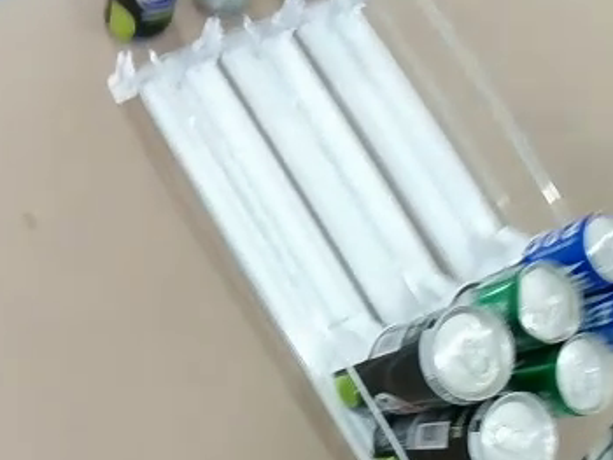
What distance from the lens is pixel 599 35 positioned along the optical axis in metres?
0.702

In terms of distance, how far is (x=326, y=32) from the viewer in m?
0.540

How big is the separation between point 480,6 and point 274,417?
1.552 feet

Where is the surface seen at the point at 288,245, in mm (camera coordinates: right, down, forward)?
(-14, 11, 465)

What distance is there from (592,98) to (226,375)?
1.671 ft

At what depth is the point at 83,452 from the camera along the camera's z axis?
37.7cm

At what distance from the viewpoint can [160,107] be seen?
464 millimetres

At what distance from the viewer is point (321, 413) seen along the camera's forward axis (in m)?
0.442

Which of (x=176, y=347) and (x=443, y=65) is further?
(x=443, y=65)

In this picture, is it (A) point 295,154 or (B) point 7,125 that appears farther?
(A) point 295,154

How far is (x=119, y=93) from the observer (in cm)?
46.0

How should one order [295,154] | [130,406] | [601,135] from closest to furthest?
[130,406], [295,154], [601,135]

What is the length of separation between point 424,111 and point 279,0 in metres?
0.162

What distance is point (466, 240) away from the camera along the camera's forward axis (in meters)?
0.524

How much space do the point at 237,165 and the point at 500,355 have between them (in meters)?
0.240

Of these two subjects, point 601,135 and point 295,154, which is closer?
point 295,154

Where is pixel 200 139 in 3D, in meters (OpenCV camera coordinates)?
(-0.079, -0.069, 0.468)

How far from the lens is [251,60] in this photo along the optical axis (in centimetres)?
50.5

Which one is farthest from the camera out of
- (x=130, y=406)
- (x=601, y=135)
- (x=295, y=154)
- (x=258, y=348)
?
(x=601, y=135)

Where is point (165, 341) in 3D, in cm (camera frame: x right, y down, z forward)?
(-9.6, 7.5, 41.9)

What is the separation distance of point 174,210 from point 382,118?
196mm

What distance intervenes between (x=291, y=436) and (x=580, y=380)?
0.662 ft

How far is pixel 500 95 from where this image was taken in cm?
60.3
